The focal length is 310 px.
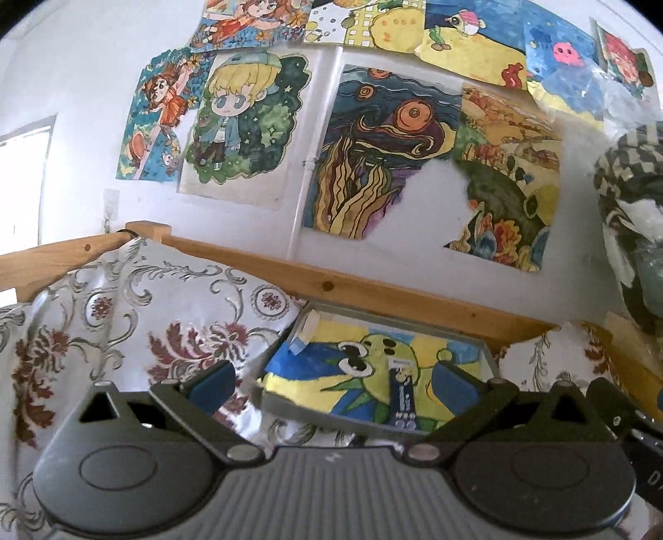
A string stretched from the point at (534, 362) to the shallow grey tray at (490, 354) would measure 9.0 cm.
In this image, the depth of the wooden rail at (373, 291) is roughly 56.0 cm.
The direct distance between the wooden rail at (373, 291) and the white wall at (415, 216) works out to 17.3 cm.
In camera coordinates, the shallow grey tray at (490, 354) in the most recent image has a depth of 50.5 cm.
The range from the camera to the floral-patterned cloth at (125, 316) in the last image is 33.1 cm.
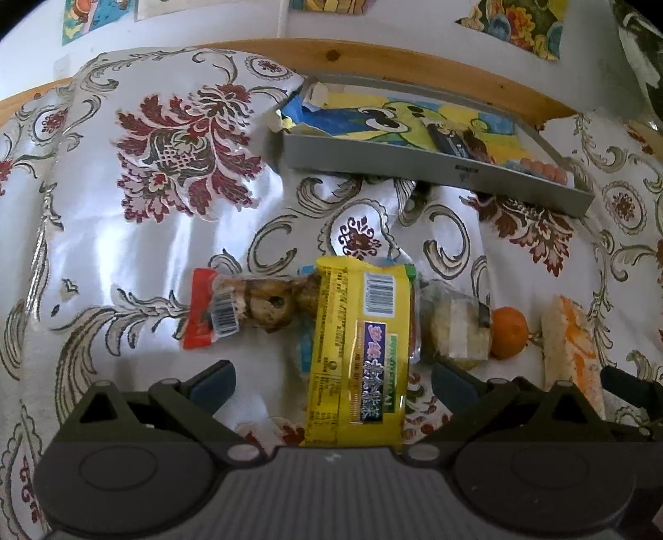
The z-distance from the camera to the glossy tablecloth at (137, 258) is 17.4 cm.
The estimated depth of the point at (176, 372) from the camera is 15.3 cm.
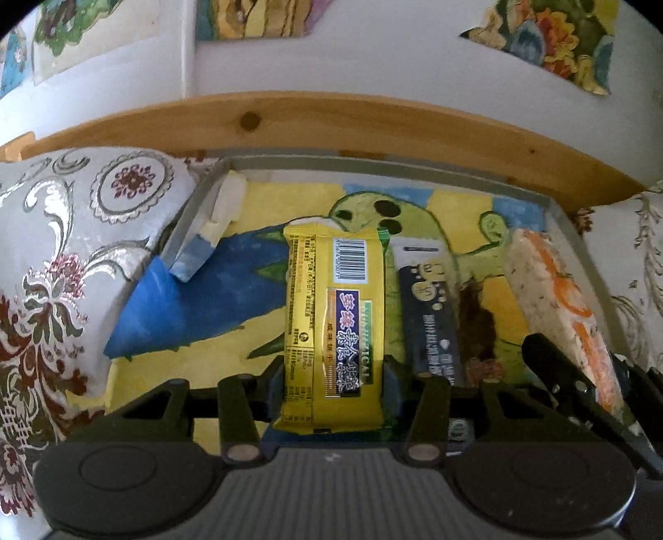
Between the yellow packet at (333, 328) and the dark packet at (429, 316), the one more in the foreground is the yellow packet.
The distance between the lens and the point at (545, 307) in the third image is 13.8 cm.
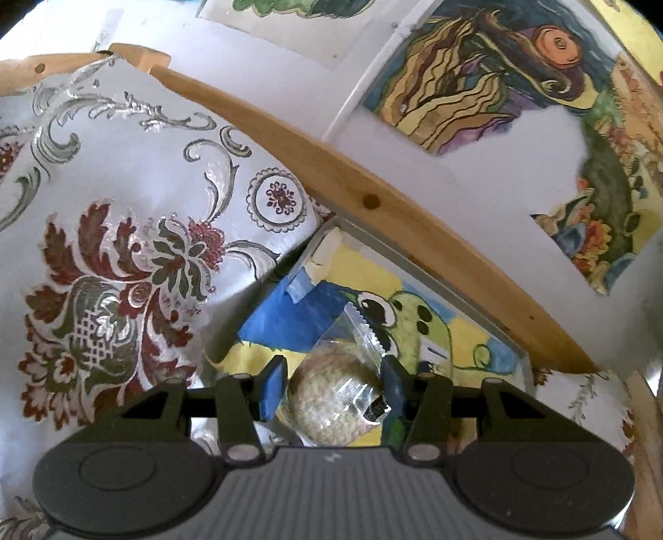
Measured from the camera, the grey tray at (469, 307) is 38.9 cm away.
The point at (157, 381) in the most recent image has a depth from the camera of 18.3 cm.
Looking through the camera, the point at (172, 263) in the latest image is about 20.1 cm away.
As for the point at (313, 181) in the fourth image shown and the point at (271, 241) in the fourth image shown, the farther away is the point at (313, 181) in the fourth image shown.
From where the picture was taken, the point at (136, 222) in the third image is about 18.6 cm away.
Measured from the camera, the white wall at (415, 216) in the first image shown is 58.4 cm away.
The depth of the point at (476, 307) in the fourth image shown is 38.9 cm.
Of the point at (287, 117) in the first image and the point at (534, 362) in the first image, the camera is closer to the point at (534, 362) in the first image.
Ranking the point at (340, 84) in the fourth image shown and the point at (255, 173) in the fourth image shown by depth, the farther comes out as the point at (340, 84) in the fourth image shown.
